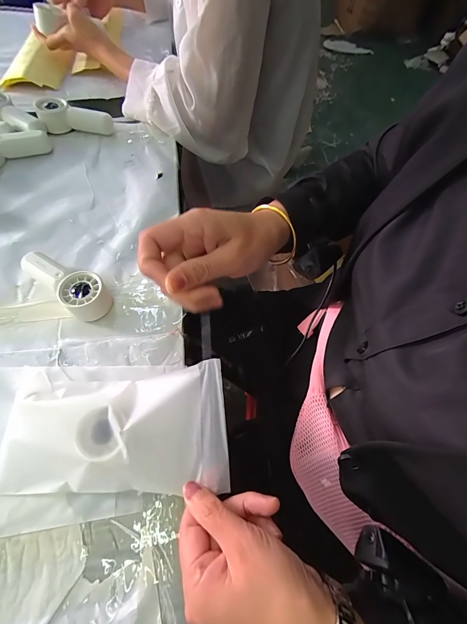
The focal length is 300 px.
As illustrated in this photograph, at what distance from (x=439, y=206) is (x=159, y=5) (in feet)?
2.402

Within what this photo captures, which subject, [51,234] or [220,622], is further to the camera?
[51,234]

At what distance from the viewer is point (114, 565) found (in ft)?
0.805

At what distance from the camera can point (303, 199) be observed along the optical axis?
0.315 m

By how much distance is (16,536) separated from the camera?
0.250 meters

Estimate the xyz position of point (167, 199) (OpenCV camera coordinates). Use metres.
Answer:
(-0.094, -0.159, 0.429)

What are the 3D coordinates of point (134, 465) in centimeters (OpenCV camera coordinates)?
(-8.2, 12.7, 25.0)

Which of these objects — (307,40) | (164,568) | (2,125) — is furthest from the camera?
(307,40)

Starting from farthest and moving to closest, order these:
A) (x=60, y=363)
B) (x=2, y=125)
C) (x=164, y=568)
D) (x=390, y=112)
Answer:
(x=390, y=112)
(x=2, y=125)
(x=60, y=363)
(x=164, y=568)

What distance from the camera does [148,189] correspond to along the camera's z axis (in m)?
0.428

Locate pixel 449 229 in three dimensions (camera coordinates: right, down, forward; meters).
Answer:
(0.137, -0.052, 0.191)

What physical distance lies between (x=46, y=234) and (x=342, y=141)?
1694 millimetres

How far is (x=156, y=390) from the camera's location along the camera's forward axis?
0.898 ft

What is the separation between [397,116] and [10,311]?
6.815ft

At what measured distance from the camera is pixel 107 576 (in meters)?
0.242

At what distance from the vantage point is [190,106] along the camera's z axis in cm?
44.6

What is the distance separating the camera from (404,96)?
5.554 ft

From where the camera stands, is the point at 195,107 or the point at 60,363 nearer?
the point at 60,363

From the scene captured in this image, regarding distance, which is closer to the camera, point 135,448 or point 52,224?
point 135,448

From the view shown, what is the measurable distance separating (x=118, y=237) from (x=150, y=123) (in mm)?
230

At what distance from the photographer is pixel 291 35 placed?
477mm

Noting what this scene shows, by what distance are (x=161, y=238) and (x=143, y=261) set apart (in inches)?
0.95

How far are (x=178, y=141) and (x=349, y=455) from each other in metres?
0.504
